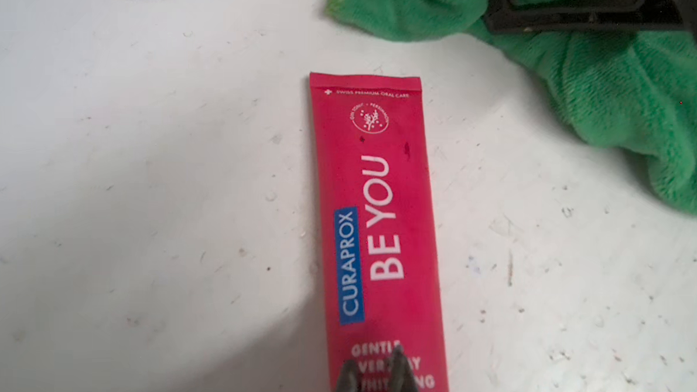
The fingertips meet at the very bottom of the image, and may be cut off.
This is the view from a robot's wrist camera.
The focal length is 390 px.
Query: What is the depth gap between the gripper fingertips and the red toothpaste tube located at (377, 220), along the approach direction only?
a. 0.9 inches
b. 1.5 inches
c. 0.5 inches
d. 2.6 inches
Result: b. 1.5 inches
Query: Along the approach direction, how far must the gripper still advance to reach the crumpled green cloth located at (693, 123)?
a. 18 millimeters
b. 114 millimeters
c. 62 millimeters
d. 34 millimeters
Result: c. 62 millimeters
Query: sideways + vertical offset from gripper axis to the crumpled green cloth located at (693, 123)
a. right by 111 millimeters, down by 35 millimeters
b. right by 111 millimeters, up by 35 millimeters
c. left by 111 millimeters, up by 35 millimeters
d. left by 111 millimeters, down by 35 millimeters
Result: b. right by 111 millimeters, up by 35 millimeters
